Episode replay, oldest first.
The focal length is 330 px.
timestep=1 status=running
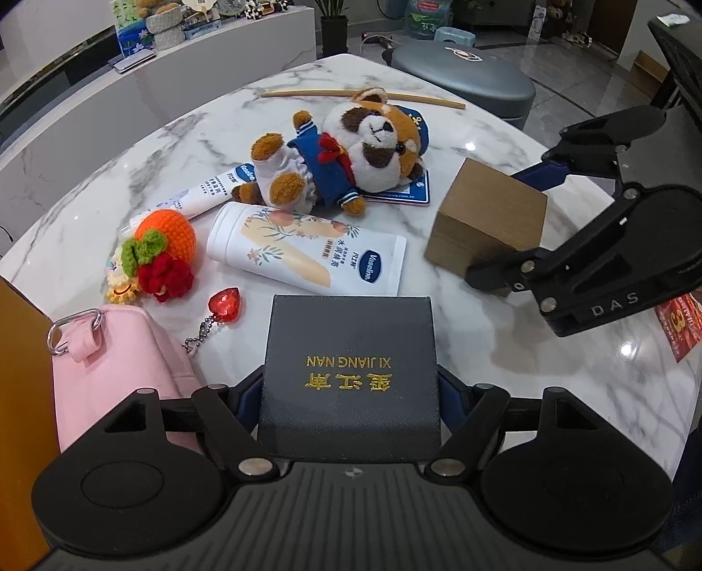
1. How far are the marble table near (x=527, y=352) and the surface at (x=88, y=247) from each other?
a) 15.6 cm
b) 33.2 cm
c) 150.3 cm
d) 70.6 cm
b
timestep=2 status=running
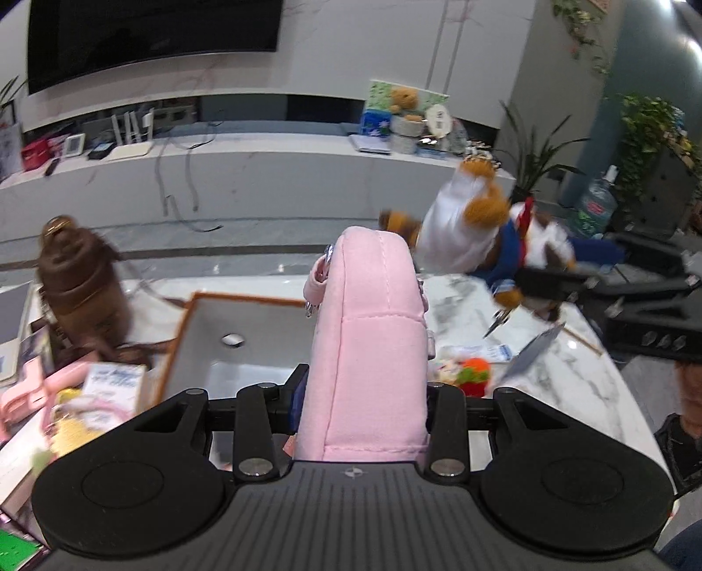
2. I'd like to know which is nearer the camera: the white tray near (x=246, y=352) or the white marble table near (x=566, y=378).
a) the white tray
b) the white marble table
a
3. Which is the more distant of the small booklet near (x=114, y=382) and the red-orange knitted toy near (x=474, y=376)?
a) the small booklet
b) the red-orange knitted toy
b
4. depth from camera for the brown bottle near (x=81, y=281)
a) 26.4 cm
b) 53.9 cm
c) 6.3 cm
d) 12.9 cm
a
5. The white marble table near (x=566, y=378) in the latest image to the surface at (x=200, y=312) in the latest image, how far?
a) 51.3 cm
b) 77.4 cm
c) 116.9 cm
a
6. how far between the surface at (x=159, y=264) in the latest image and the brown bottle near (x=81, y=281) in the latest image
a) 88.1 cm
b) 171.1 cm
a
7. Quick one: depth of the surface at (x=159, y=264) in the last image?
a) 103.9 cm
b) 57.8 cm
a
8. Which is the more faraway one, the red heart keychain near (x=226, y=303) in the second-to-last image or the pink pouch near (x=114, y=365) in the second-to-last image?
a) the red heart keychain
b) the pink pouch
a
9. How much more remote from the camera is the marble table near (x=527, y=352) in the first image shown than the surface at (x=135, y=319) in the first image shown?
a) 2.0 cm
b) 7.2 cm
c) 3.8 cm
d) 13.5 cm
c
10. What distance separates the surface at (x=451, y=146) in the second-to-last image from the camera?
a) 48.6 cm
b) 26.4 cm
b
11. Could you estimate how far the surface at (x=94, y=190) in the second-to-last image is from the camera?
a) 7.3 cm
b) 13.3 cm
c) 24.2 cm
c
